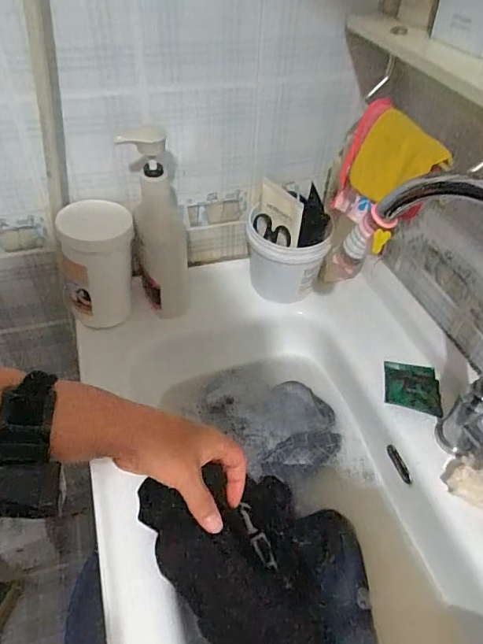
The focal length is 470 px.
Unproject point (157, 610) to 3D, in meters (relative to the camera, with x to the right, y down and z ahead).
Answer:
(-0.080, 0.275, 0.443)

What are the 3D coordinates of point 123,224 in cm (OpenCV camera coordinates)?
(-14.9, -12.3, 58.9)

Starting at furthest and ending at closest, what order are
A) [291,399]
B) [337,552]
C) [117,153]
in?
[291,399]
[117,153]
[337,552]

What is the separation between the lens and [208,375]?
0.738m

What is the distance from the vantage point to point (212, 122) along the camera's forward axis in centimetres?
61.2

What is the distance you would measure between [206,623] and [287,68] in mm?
657

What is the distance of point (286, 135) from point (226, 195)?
0.124m

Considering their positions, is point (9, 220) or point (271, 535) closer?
point (271, 535)

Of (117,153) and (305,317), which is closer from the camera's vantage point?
(117,153)

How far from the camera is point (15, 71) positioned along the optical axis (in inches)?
20.90

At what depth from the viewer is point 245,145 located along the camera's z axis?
64.2 centimetres

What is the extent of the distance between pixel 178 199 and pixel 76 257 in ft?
0.605

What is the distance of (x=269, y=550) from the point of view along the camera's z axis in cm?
55.2

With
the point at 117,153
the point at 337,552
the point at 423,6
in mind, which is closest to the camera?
the point at 423,6

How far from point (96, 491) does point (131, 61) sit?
19.47 inches

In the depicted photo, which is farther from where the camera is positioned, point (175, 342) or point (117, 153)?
point (175, 342)

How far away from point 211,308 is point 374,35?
0.416m

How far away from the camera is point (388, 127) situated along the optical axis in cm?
46.7

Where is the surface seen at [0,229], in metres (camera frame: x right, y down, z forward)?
(-0.339, -0.130, 0.653)

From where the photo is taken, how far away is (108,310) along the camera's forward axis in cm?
66.8

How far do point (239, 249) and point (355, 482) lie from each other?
40.0 cm

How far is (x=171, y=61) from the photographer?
554 millimetres

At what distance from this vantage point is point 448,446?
0.565 meters
